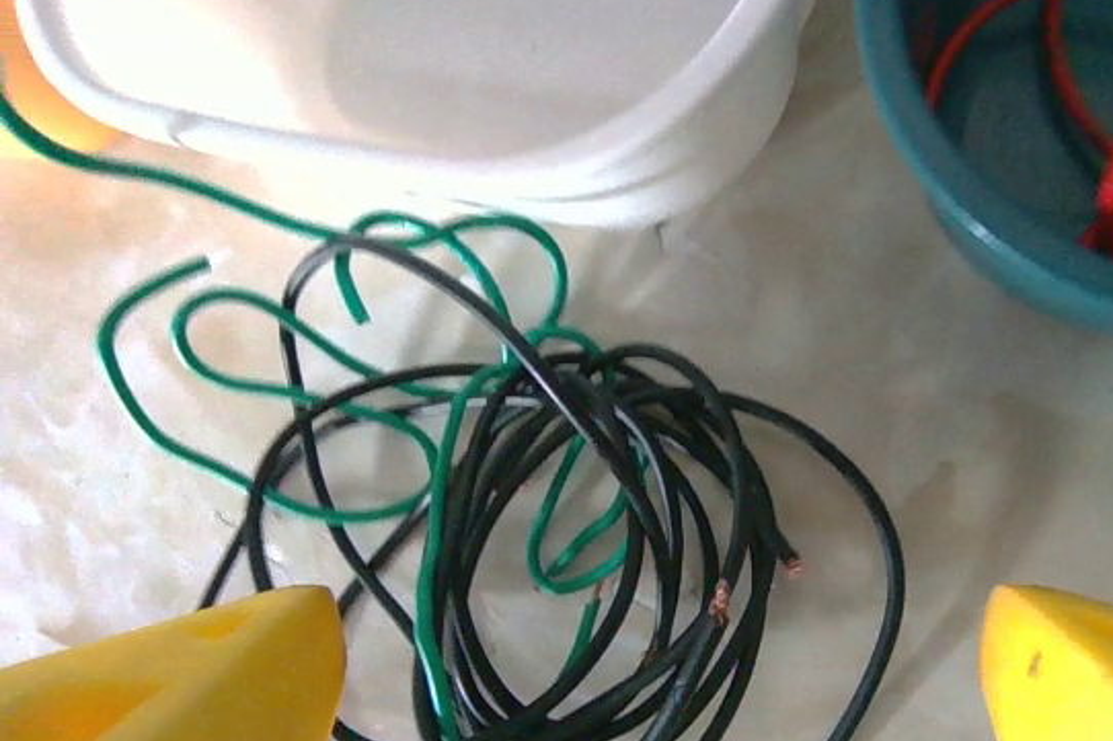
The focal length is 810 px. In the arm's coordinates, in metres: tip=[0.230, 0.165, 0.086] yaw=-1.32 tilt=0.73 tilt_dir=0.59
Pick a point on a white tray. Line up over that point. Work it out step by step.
White tray: at (678, 109)
Where the gripper would land: (755, 582)
Gap right in the image ≈ 0.000 m
Gap up in the image ≈ 0.069 m
Image right, in the arm's axes = (cos(yaw), sin(yaw)) = (cos(-1.32), sin(-1.32)) = (0.248, -0.969)
Image up, in the arm's axes = (-sin(yaw), cos(yaw)) = (0.969, 0.248)
Move = gap right × image right + gap up × image up = 0.000 × (0.248, -0.969) + 0.069 × (0.969, 0.248) = (0.067, 0.017) m
Goal = tip + move = (0.230, 0.165) + (0.067, 0.017) = (0.297, 0.182) m
Length of the move = √(0.067² + 0.017²) = 0.069 m
Lined up before moving (within 0.02 m)? 0.069 ≥ 0.02, so no
